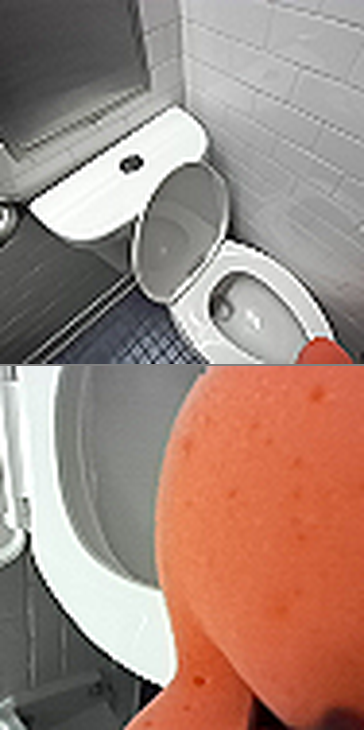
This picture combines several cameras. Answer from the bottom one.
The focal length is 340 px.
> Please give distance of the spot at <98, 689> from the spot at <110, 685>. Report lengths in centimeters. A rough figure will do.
5 cm
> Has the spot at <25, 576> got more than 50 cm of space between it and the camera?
yes
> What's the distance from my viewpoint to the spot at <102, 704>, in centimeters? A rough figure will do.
111 cm
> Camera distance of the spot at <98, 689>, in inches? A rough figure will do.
42 in
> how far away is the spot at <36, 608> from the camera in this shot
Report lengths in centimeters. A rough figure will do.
88 cm
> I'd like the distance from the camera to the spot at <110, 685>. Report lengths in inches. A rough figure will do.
44 in
